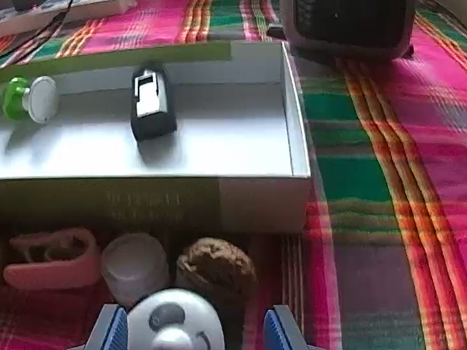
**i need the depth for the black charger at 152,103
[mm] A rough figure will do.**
230

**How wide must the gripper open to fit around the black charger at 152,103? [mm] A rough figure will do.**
24

